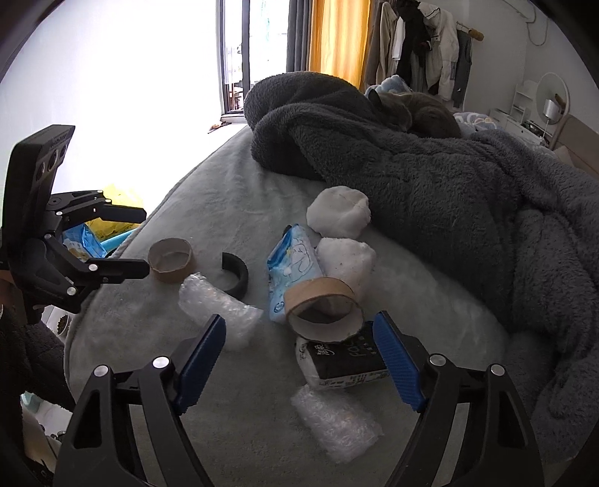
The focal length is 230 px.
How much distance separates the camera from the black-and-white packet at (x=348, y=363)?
about 12.9 cm

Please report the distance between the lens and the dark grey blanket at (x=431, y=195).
about 23.6 cm

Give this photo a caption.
A gripper's jaws face a small pile of household odds and ends on a grey bed.

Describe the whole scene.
Cardboard rings, clear plastic wrap, white fluffy lumps, a blue packet and a black-and-white packet lie on a grey bed beside a bunched-up dark grey blanket. Dark gripper jaws with blue pads reach in from the bottom, and another black gripper is at the left. Behind the bed are a bright window, a yellow curtain, hanging clothes and a dressing table with a round mirror.

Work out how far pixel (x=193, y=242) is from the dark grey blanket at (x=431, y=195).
about 28.1 cm

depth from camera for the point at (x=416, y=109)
about 40.1 cm

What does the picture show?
It shows a bedroom where two black grippers are near assorted small items on a grey-covered bed.

